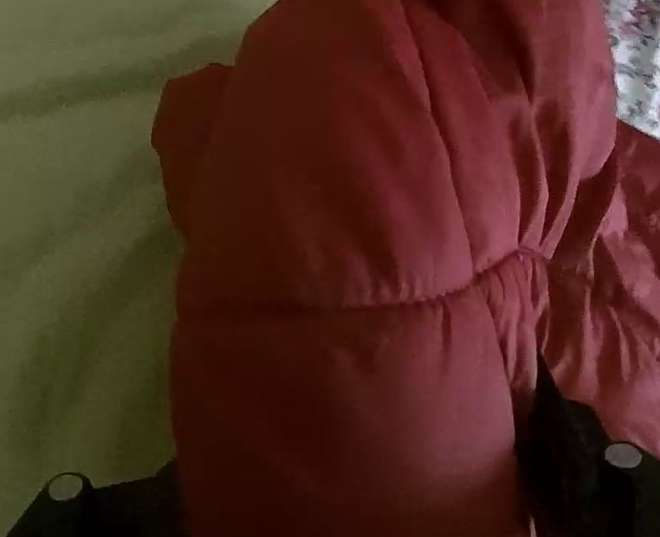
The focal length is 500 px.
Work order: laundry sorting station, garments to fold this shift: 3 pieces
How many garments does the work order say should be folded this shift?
3 pieces

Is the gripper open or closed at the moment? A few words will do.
Open, with fingers spread apart

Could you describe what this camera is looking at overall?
A puffy, shiny red quilted item, apparently a garment, fills most of the view, with a stitched seam running across it. It lies against a plain green cloth on the left, and a bit of floral fabric shows in the upper right corner. Two dark gripper fingers, each with a pale round spot, reach in from the bottom corners.

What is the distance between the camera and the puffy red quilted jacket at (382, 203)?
~8.3 cm

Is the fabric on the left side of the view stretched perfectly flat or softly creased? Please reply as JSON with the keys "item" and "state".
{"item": "fabric on the left", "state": "softly creased"}

